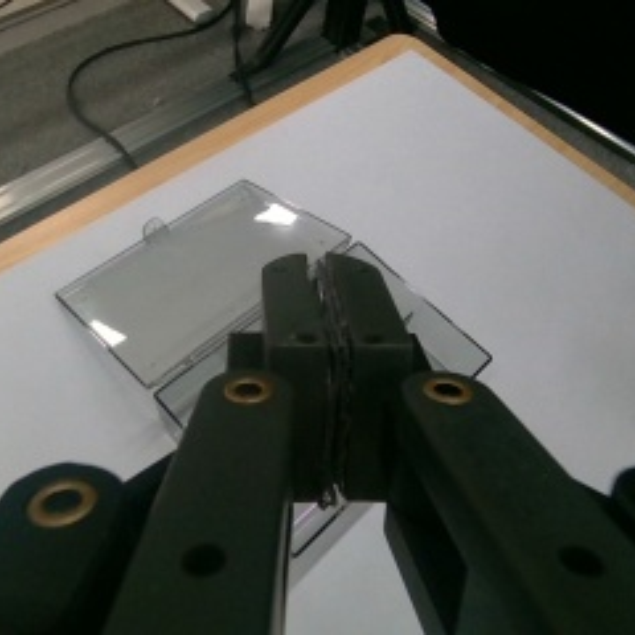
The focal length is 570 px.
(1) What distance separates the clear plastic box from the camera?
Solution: 39.4 cm, roughly.
